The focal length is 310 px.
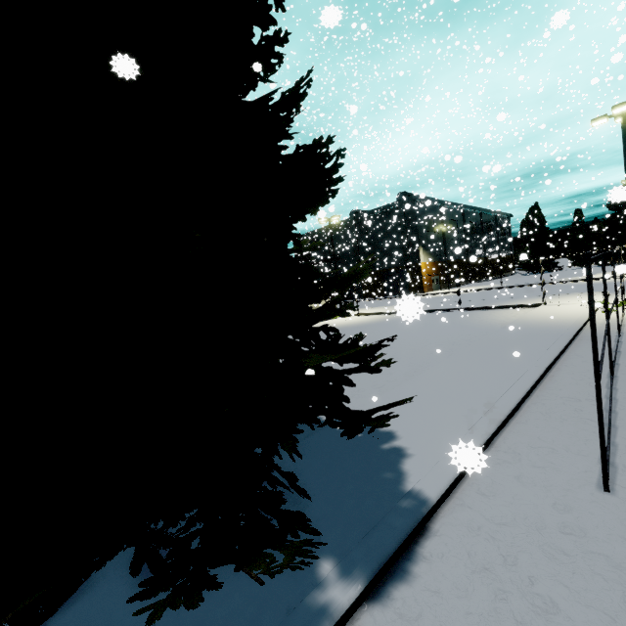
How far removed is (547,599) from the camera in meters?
2.88

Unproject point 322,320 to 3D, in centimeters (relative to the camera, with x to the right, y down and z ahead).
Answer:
(92, 73, 3114)

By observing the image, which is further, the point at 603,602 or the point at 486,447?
the point at 486,447

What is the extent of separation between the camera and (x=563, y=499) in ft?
13.2

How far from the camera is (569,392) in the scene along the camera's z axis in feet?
23.4

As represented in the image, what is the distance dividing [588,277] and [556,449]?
3.00m

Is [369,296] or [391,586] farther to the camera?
[369,296]

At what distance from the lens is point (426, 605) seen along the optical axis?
297 centimetres

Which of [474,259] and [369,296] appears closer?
[474,259]

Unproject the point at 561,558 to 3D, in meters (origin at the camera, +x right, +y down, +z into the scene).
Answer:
(2.57, 2.54, 3.23)

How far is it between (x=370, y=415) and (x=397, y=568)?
1.60 metres

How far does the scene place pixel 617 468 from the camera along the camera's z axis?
4457 millimetres

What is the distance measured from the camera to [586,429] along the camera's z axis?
5543mm

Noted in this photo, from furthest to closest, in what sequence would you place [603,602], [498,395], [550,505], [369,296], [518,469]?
1. [369,296]
2. [498,395]
3. [518,469]
4. [550,505]
5. [603,602]

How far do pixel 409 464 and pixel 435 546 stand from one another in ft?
4.75

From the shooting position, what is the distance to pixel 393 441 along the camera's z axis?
5.79m

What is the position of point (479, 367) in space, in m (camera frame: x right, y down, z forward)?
(5.00, 1.63, 9.38)

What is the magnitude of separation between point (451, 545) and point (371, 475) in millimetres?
1445

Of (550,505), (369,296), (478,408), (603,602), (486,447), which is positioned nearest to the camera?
(603,602)

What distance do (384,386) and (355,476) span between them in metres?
4.68

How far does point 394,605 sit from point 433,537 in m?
0.98

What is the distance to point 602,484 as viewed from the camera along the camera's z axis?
4.18 meters

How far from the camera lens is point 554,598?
2867 mm
